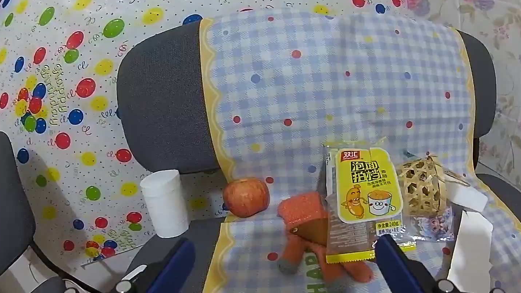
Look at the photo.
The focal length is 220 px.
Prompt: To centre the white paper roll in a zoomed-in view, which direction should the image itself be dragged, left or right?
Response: Right.

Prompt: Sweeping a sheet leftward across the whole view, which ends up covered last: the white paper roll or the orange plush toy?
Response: The white paper roll.

